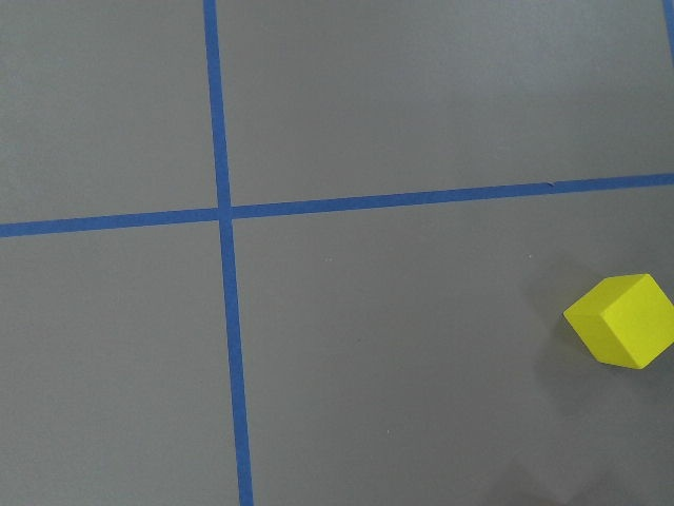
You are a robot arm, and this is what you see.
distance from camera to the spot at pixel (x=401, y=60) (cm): 40.5
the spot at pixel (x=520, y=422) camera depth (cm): 38.5
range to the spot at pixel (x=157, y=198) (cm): 37.8
